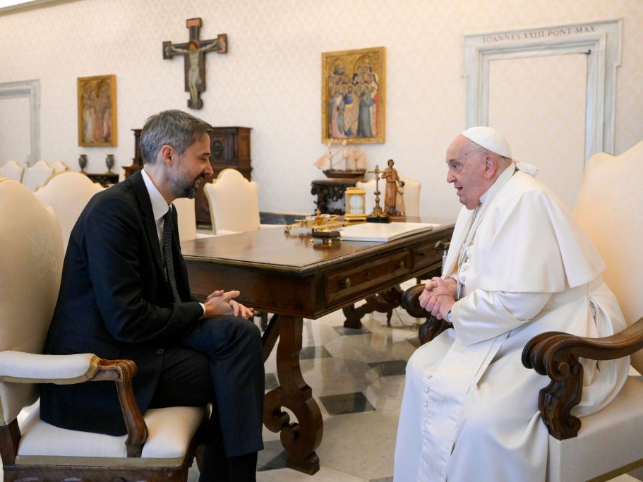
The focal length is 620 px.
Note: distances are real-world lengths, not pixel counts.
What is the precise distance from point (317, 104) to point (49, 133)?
6.51m

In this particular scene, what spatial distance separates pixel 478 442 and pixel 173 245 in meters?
1.29

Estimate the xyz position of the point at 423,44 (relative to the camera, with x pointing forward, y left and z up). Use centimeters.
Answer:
(883, -146, 281)

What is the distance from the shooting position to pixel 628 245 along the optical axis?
2449 millimetres

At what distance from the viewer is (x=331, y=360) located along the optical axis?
4312 mm

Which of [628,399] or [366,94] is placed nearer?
[628,399]

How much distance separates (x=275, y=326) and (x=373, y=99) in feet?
21.4

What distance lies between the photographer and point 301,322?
9.24ft

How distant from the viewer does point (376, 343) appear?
472 centimetres

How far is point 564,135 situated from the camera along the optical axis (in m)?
8.08

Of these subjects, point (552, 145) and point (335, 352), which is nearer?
point (335, 352)

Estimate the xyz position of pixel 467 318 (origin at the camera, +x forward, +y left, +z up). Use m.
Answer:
(2.18, -0.51, -0.27)

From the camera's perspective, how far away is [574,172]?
8.11m

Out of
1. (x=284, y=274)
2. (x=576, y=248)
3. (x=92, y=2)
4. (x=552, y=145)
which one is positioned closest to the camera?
(x=576, y=248)

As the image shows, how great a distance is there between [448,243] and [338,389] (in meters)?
1.15

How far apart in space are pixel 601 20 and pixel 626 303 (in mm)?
6452

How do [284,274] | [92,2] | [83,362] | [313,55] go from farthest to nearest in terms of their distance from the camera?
[92,2]
[313,55]
[284,274]
[83,362]

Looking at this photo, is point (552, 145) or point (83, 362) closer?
point (83, 362)

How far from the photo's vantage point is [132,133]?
11.9 metres

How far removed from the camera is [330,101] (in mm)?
9570

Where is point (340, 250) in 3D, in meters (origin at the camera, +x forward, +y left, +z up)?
(3.06, -0.09, -0.05)

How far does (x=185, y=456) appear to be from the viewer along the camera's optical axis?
74.7 inches

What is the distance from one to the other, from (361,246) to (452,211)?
6.04m
